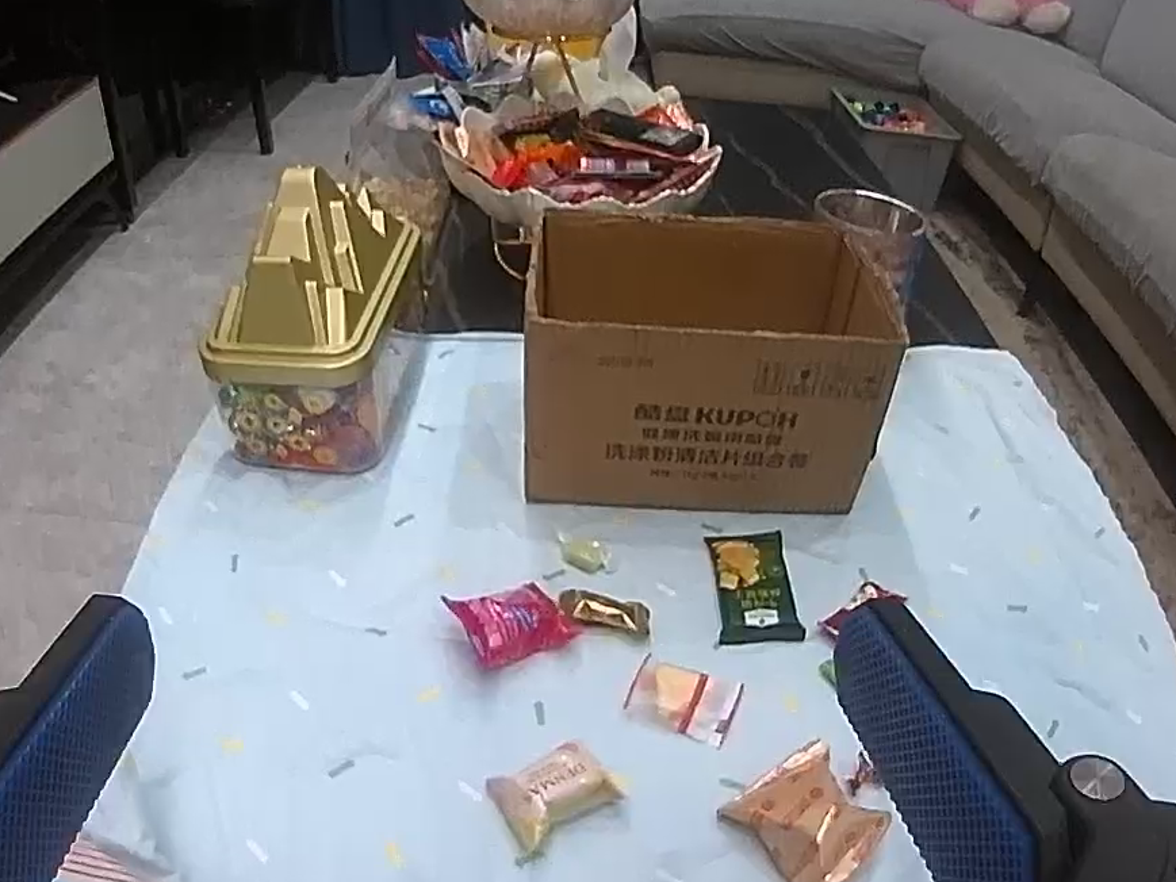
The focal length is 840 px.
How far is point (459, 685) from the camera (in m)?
0.444
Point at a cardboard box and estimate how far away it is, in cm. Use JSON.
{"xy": [703, 359], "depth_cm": 46.9}
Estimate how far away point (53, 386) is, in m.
1.358
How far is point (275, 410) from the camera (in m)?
0.558
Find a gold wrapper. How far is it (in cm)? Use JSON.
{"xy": [815, 835], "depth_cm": 32.6}
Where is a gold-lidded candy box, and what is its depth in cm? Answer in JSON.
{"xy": [311, 346], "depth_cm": 53.4}
